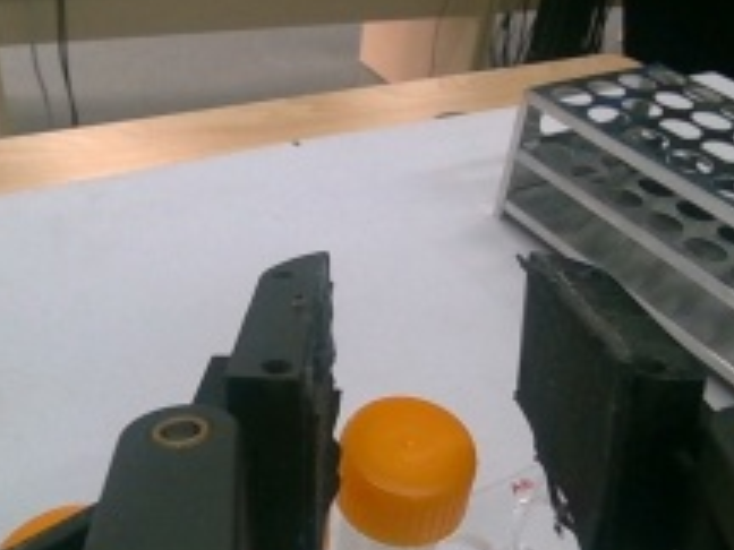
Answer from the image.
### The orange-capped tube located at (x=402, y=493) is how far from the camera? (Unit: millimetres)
102

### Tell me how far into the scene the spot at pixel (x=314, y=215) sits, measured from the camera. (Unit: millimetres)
384

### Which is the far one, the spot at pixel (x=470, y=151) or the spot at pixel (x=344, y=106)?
spot at pixel (x=344, y=106)

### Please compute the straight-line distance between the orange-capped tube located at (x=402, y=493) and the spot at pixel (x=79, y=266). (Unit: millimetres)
266

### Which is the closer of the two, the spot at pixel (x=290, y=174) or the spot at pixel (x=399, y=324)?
spot at pixel (x=399, y=324)

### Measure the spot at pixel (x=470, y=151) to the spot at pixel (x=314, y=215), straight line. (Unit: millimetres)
130

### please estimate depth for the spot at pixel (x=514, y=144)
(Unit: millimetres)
378

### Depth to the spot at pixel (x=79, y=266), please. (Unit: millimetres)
329

